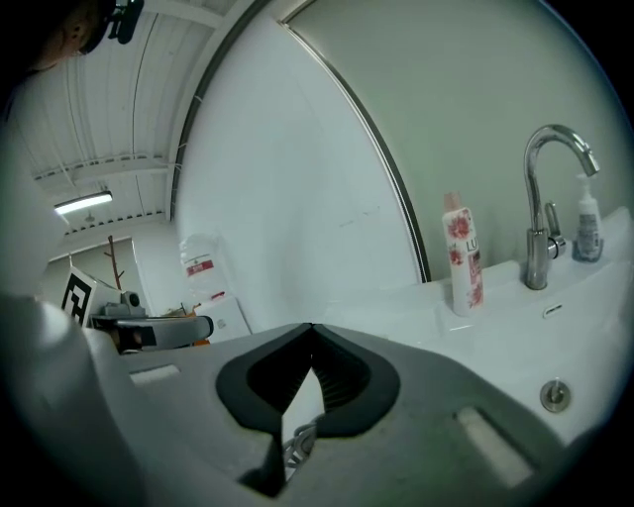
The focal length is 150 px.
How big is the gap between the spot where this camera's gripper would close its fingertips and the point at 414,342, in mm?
250

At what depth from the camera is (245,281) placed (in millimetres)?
807

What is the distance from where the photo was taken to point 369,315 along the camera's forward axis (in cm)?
35.0

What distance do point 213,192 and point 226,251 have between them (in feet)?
1.354

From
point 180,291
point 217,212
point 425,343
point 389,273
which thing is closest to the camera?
point 425,343

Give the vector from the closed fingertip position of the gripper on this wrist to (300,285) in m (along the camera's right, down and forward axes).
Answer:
(-0.049, 0.069, 0.431)

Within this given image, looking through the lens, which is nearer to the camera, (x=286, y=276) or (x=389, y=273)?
(x=389, y=273)

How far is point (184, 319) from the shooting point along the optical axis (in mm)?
119

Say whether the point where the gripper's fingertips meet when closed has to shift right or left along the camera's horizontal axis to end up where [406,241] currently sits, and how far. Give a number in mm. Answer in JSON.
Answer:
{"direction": "right", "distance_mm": 210}

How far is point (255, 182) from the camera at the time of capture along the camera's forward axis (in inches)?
22.26

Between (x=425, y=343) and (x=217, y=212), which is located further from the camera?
(x=217, y=212)

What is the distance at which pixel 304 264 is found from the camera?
501 mm

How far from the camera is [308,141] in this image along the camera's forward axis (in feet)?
1.246

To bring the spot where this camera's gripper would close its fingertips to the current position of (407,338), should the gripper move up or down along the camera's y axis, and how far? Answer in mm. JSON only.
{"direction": "down", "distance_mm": 113}

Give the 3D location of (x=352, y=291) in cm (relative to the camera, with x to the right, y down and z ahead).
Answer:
(10.5, 11.3, 41.6)

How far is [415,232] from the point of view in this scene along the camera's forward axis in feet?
1.396

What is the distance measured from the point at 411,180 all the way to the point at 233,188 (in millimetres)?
779

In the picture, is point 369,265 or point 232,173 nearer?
point 369,265

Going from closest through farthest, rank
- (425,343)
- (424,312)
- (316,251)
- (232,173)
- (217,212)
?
(425,343) → (424,312) → (316,251) → (232,173) → (217,212)

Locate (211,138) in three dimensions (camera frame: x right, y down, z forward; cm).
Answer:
(-73.7, -80.9, 77.3)

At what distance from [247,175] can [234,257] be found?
1.566ft

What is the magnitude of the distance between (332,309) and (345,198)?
0.308 m

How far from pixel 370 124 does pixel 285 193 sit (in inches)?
14.66

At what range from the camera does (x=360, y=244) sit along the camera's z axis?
14.60 inches

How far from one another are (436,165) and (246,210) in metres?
0.737

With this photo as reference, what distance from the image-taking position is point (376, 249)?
348 millimetres

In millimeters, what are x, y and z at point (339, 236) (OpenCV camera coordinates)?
(64, -44, 401)
